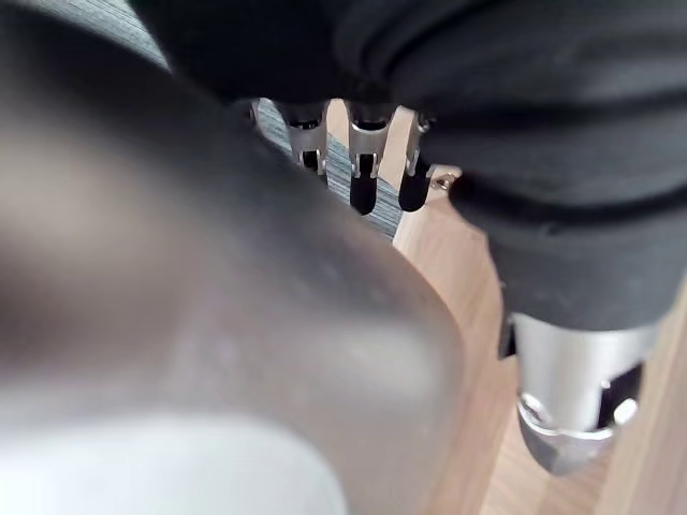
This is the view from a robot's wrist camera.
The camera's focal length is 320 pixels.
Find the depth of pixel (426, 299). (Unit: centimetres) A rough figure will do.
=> 9cm
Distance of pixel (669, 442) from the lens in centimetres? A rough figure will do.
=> 20cm
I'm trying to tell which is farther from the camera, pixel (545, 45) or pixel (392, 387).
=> Pixel (392, 387)
